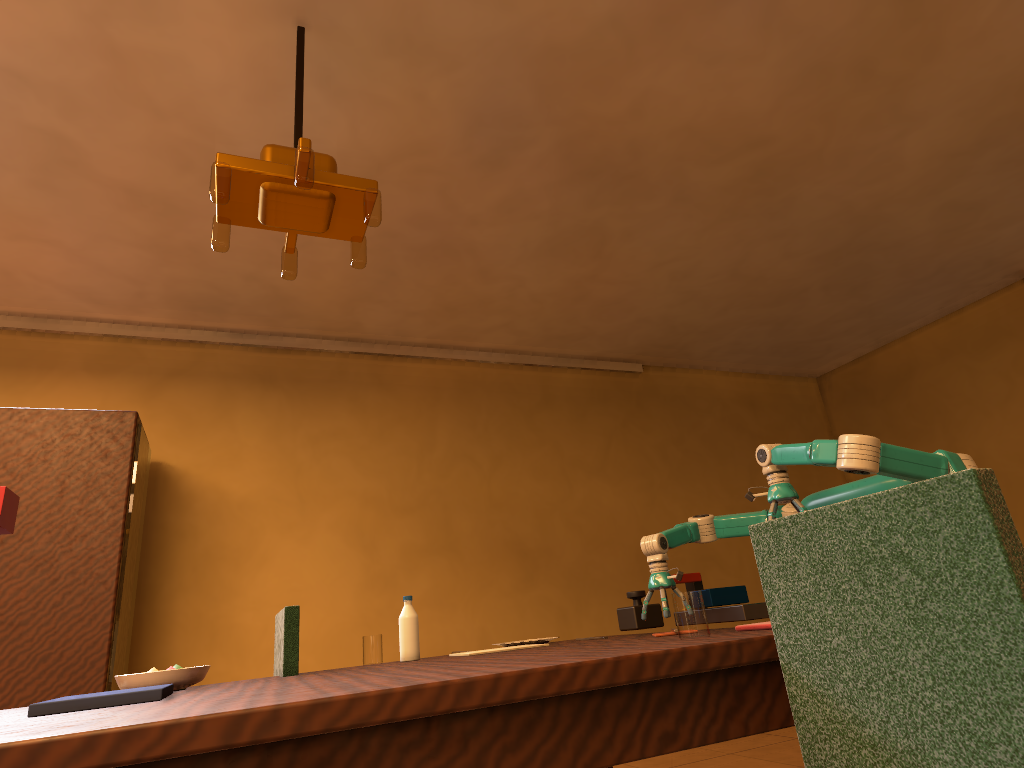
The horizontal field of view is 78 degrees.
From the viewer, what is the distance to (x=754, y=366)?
6884 millimetres

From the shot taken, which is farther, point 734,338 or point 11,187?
point 734,338

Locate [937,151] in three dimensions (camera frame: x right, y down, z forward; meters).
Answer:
(2.552, -1.395, 3.771)

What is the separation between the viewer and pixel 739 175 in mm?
3788

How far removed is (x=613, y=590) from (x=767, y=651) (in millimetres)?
4292

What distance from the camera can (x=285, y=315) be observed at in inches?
188.49

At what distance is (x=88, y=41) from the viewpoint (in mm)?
2556

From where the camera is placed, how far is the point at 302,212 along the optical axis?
223.9 cm

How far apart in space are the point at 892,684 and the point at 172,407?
4.742m

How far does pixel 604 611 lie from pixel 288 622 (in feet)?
12.166

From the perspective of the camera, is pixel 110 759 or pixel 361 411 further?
pixel 361 411

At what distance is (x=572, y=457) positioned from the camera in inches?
226.54

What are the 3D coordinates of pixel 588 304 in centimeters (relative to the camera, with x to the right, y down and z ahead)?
(62.4, -64.9, 513.2)

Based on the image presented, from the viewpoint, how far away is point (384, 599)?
4666 millimetres

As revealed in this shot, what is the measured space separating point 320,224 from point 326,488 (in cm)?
293.9

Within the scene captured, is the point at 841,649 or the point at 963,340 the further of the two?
the point at 963,340

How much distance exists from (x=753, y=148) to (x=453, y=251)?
1934 millimetres

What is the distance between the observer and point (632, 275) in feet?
15.646

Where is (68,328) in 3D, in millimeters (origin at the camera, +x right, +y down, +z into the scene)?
(-3164, -396, 4486)

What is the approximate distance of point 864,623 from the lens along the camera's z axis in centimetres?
107.8

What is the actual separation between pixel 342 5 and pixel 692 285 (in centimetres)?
335.1

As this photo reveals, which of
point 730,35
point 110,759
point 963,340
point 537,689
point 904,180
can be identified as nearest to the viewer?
point 110,759

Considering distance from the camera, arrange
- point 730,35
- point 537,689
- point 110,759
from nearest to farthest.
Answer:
point 110,759
point 537,689
point 730,35
